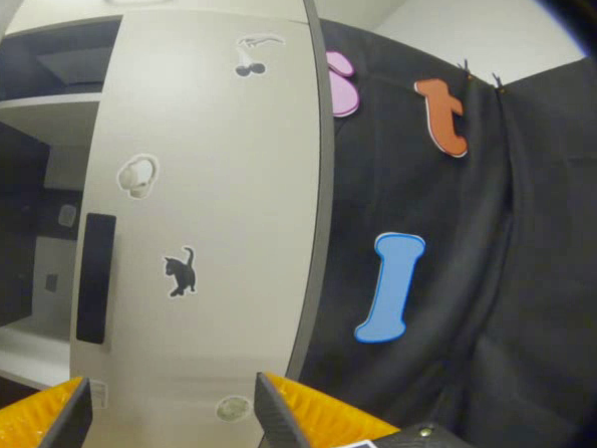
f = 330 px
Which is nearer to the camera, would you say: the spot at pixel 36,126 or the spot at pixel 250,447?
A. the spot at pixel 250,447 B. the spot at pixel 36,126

A. the spot at pixel 250,447

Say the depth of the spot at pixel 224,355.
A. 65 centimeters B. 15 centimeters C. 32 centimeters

C. 32 centimeters

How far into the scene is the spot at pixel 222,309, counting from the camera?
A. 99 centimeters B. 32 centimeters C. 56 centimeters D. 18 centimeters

B. 32 centimeters

